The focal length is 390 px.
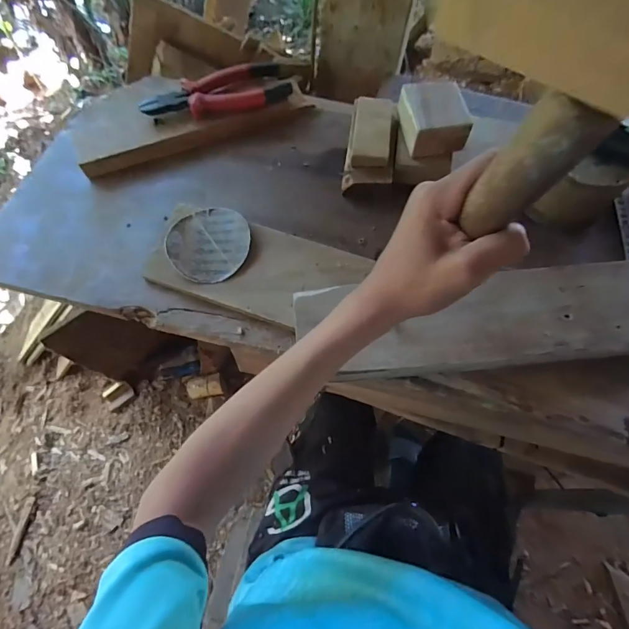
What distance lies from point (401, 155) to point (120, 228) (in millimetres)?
342

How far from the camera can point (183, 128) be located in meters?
0.49

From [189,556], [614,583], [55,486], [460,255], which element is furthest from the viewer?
[55,486]

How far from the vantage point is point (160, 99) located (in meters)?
0.48

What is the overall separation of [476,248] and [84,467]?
1.25 metres

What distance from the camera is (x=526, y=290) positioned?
374mm

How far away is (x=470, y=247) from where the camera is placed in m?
0.21

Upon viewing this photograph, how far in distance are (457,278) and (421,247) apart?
1.07 inches

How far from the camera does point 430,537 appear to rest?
37.1 cm

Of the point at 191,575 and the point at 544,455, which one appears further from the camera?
the point at 544,455

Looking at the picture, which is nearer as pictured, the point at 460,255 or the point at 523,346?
the point at 460,255

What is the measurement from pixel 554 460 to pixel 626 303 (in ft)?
0.72

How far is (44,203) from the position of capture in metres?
0.47

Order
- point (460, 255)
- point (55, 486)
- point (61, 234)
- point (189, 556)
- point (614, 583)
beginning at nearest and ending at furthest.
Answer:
1. point (460, 255)
2. point (189, 556)
3. point (61, 234)
4. point (614, 583)
5. point (55, 486)

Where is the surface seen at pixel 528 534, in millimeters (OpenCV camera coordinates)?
(551, 567, 1006)

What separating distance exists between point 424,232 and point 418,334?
15.4 centimetres

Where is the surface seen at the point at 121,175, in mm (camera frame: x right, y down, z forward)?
(-242, -174, 491)

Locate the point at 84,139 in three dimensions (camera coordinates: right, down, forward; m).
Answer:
(-0.290, -0.220, 0.493)

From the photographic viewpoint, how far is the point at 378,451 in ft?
3.52

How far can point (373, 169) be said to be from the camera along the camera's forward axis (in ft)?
1.51

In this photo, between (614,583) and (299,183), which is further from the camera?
(614,583)

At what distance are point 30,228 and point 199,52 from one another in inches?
14.38

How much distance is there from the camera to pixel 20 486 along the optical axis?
1.12 metres
